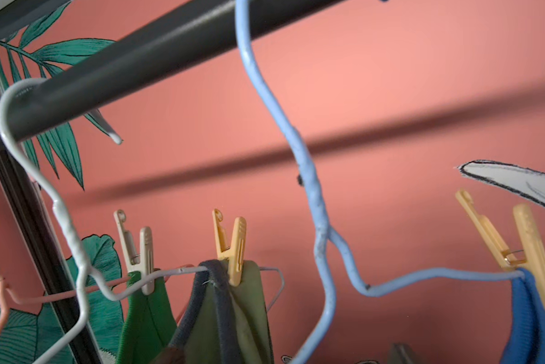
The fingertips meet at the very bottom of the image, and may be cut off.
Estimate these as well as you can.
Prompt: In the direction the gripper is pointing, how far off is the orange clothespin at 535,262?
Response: About 4.9 cm

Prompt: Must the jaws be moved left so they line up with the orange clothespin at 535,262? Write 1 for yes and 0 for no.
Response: 0

